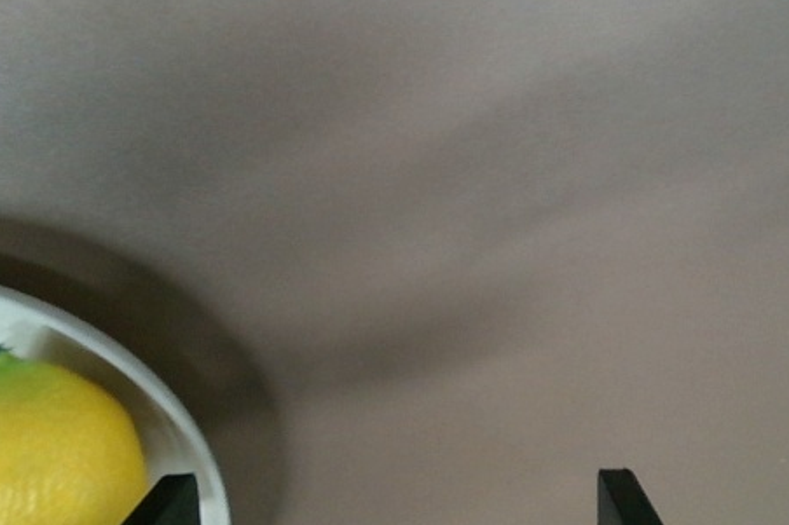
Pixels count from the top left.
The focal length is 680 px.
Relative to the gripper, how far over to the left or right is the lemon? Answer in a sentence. Centering the tool tip on the lemon calls for a sideways translation of 10.6 centimetres left.
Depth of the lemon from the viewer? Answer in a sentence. The range from the camera to the lemon is 18.8 centimetres.
